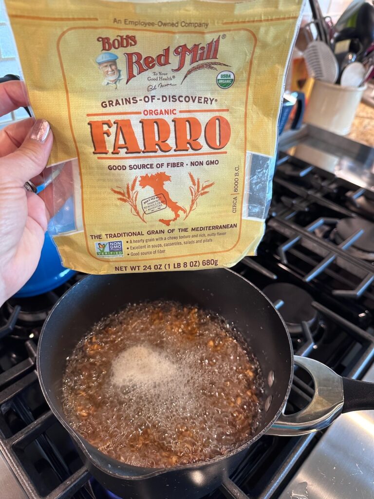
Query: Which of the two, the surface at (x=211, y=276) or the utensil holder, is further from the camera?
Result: the utensil holder
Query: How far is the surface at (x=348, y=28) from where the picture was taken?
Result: 1026 mm
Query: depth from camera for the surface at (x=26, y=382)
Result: 645 mm
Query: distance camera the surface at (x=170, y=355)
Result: 714 mm
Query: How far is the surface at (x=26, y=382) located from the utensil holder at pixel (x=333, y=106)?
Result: 855 mm
